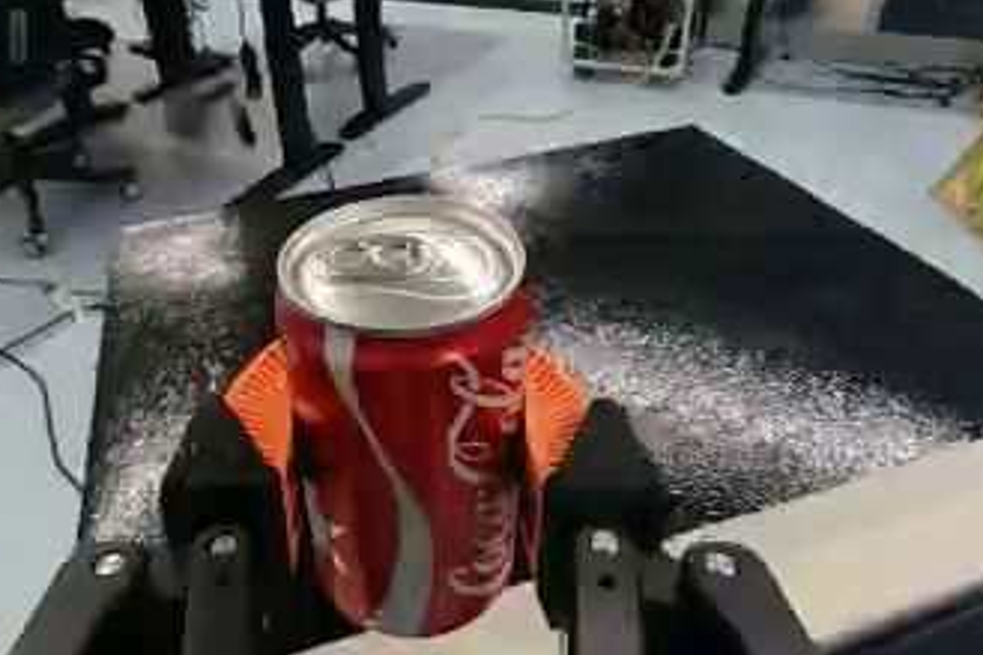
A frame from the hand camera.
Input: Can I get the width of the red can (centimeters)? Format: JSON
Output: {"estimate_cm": 5.1}
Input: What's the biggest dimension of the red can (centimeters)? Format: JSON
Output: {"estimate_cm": 11.8}
